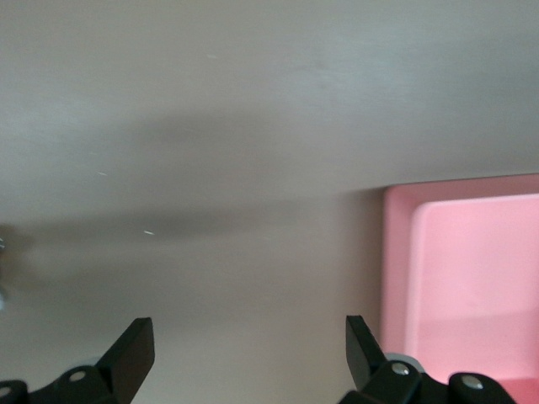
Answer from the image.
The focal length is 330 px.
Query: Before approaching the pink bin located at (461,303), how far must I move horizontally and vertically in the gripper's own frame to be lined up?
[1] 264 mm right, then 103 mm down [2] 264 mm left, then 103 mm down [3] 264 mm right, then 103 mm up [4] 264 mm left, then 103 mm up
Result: [1] 264 mm right, then 103 mm down
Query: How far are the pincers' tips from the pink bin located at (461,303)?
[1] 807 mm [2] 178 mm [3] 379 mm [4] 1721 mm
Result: [3] 379 mm
